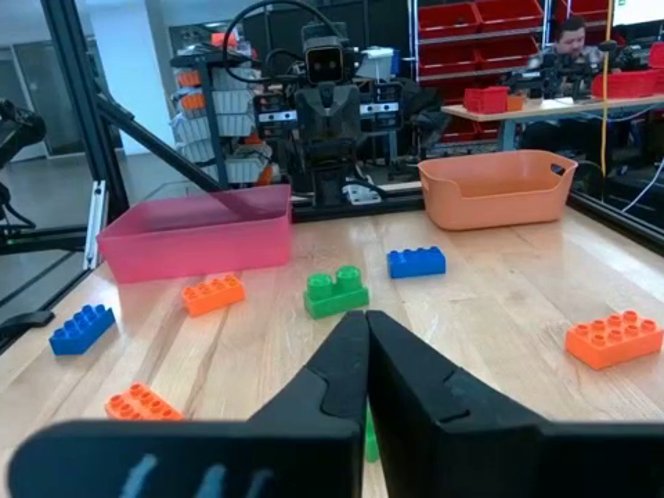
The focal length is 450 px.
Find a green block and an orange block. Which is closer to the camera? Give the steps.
Green block: pixel (332, 298), depth ≈ 44.8 cm
Orange block: pixel (609, 340), depth ≈ 33.6 cm
Depths: 33.6 < 44.8
Closer to the camera: orange block
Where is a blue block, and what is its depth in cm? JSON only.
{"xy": [79, 332], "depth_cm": 43.3}
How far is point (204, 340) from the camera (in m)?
0.433
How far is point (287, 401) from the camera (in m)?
0.062
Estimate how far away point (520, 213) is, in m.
0.602
